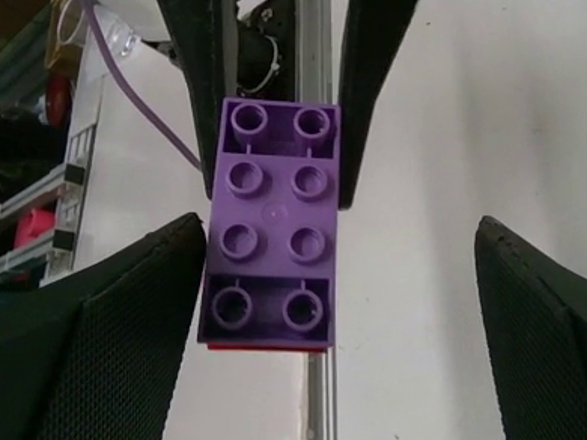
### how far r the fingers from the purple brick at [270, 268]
It measures 0.8 inches.

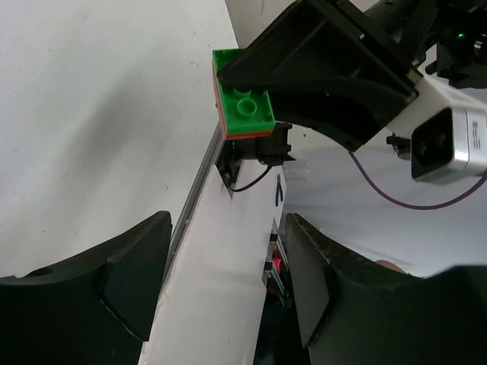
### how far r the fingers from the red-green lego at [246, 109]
It measures 3.2 inches.

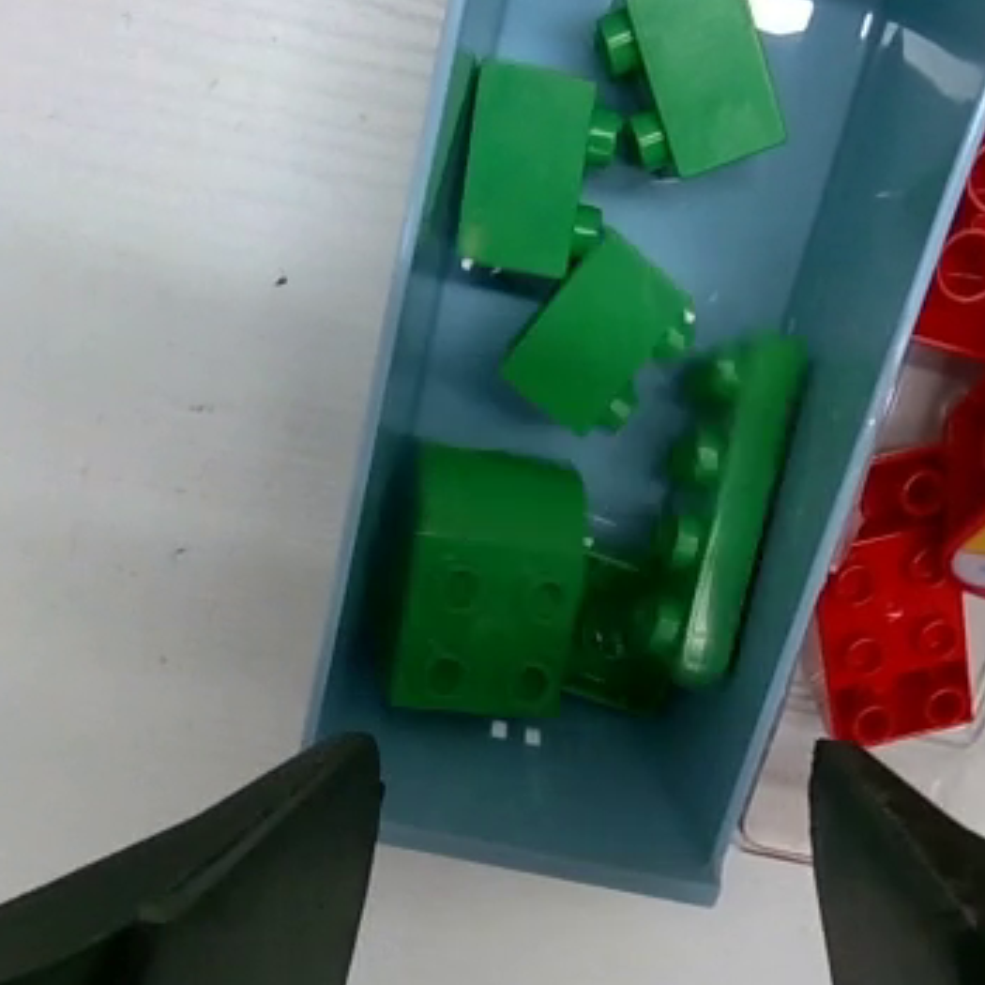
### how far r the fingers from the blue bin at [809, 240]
It measures 4.8 inches.

